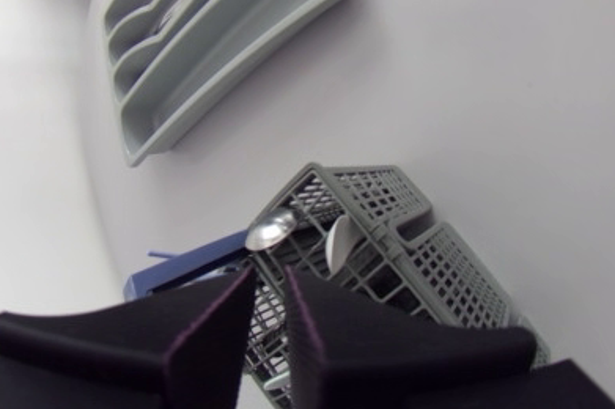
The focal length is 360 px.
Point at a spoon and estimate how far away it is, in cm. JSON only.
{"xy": [269, 232], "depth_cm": 18.2}
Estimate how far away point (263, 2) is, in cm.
34.7
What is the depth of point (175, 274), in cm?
16.4
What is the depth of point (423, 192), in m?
0.265
